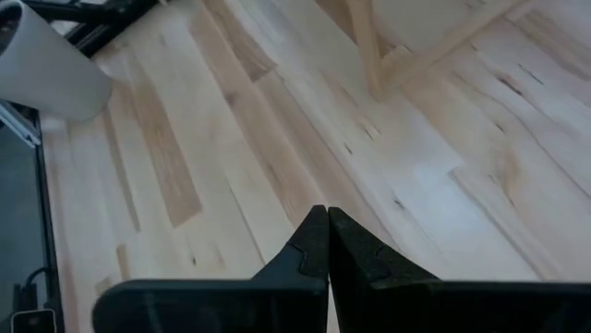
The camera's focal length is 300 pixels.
Please report the distance between the lens and the spot at (488, 236). Answer in meters. No need to be exact. Answer: ~0.26 m
From the camera, how far is the spot at (362, 156)? Answer in meters. No need to be exact. Answer: ~0.31 m
What's the distance between the spot at (370, 138) and the spot at (126, 23)? Answer in meters. No need to be exact. Answer: ~0.50 m
The spot at (362, 156) to the spot at (488, 236), how far? Answer in meters. No need to be exact. Answer: ~0.13 m
What is the depth value of the spot at (14, 240)? Answer in meters. No need to be exact. Answer: ~0.45 m
In this picture, how far from the camera is the spot at (126, 23)? Answer in meters. No need to be exact. Answer: ~0.53 m
Compute the depth of the spot at (539, 104) in camera coordinates. Answer in meters. No need to be exact. Answer: ~0.27 m
